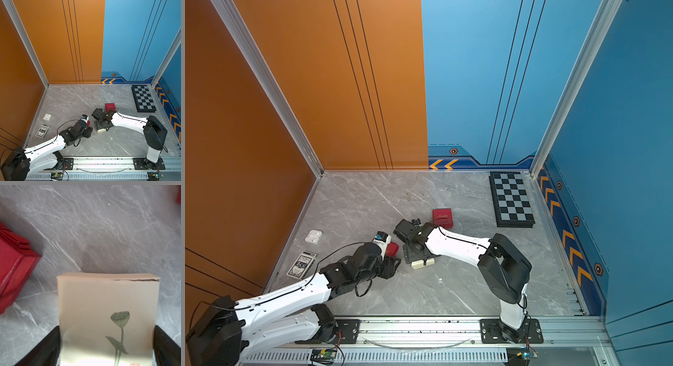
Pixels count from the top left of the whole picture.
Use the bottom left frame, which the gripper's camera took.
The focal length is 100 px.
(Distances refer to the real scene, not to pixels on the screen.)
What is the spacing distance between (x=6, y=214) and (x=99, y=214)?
0.121 m

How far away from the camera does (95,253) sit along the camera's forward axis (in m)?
0.135

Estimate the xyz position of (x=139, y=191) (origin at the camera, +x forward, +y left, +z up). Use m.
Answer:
(0.113, -0.060, 0.095)

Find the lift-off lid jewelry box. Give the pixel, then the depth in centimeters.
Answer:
[106,304], 8.6 centimeters

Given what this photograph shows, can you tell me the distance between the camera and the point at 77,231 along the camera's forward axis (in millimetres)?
135

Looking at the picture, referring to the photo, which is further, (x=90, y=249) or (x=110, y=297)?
(x=90, y=249)

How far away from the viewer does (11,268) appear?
118mm

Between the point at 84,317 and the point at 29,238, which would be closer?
the point at 84,317

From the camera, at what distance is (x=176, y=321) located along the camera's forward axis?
0.127 metres

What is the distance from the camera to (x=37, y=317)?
6.51 inches

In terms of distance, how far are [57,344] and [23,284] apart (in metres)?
0.096

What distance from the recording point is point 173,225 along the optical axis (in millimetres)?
111

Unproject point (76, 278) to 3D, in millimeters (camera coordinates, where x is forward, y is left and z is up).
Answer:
(88, 11, -2)

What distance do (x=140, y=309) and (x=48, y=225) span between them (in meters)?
0.142

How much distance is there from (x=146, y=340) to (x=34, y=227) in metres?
0.176

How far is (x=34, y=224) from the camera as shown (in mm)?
144

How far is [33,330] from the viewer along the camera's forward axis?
0.559ft

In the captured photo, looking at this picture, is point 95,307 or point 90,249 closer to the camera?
point 95,307
